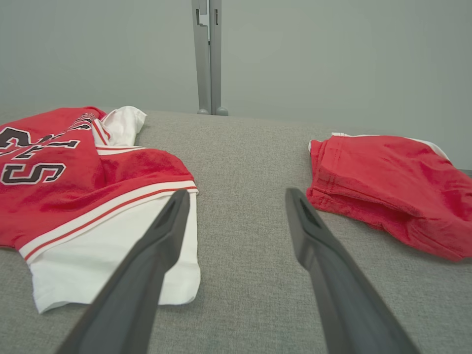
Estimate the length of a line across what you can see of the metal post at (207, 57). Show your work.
Physical size ≈ 7.0 cm
Edge pixels: (195, 58), (221, 57)
Size in the image = √((221 - 195)² + (58 - 57)²) = 26 px
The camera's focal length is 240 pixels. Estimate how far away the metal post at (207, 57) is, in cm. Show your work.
Depth = focal length · physical size / size in the image = 240 · 7.0 / 26 = 64.6 cm
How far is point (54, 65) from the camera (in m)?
0.711
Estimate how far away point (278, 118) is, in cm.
75.4
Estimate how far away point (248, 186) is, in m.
0.272
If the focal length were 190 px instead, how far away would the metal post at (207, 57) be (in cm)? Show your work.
Depth = focal length · physical size / size in the image = 190 · 7.0 / 26 = 51.2 cm
